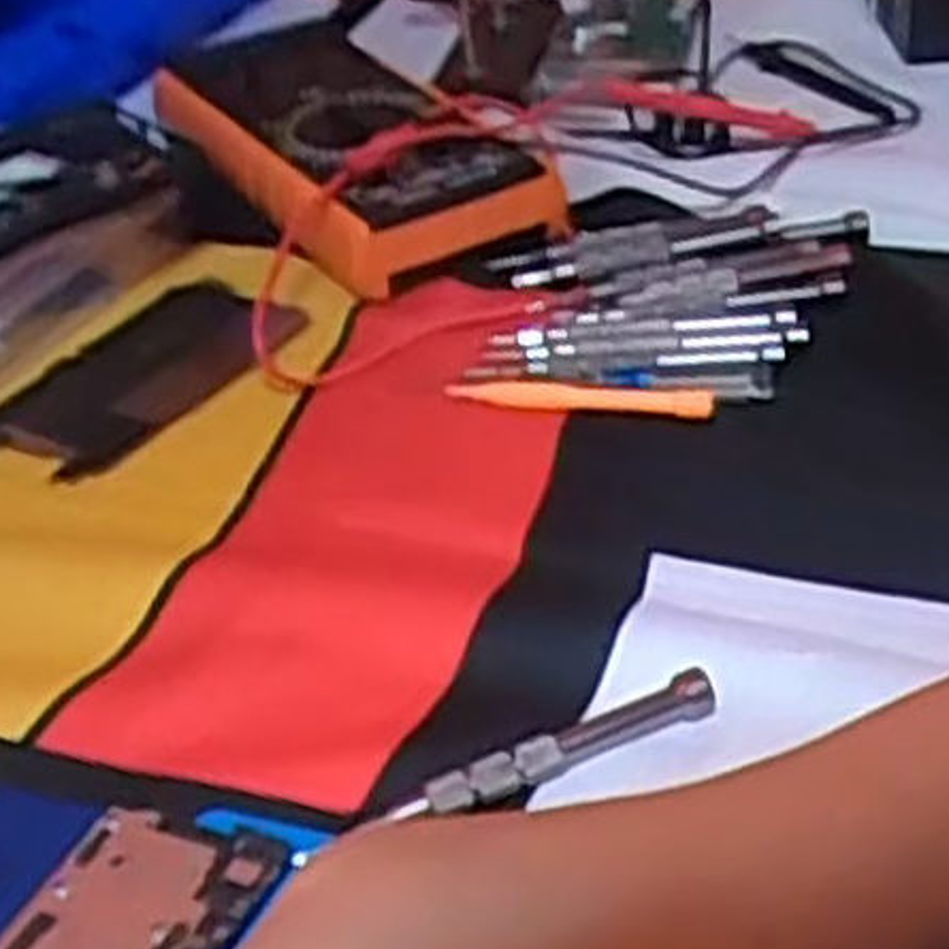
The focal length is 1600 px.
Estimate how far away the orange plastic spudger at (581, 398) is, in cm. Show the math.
Opposite edges: (447, 391), (715, 405)
Actual span ≈ 8.3 cm
Apparent span = √((715 - 447)² + (405 - 391)²) = 268 px
Depth = focal length × actual span / apparent span = 1600 × 8.3 / 268 = 49.6 cm
